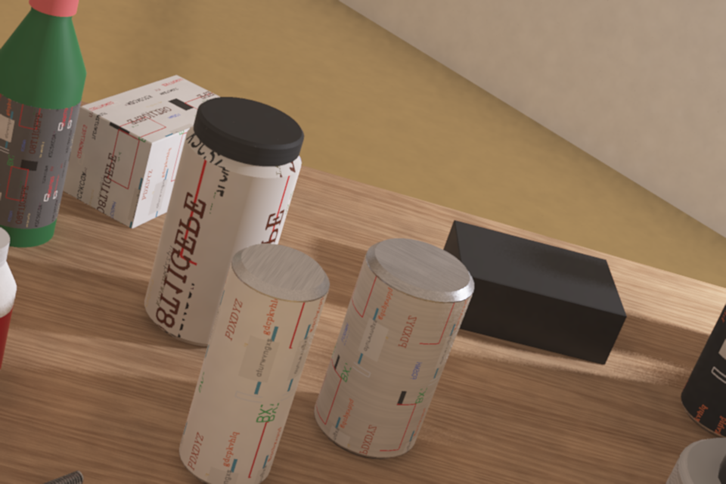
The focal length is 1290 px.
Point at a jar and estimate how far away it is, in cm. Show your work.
Pixel: (221, 208)
Edges: (194, 344), (255, 101)
Span in the image = √((255 - 194)² + (344 - 101)²) = 251 px
Physical span ≈ 15.9 cm
Distance = focal length × physical span / span in the image = 1290 × 15.9 / 251 = 81.7 cm
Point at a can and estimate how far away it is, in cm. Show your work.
Pixel: (392, 347)
Edges: (358, 455), (429, 243)
Span in the image = √((429 - 358)² + (455 - 243)²) = 224 px
Physical span ≈ 13.4 cm
Distance = focal length × physical span / span in the image = 1290 × 13.4 / 224 = 77.2 cm
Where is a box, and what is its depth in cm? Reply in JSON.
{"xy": [538, 293], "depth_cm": 93.4}
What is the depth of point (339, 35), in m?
3.947
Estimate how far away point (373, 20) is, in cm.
416.8
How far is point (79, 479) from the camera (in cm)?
67.7
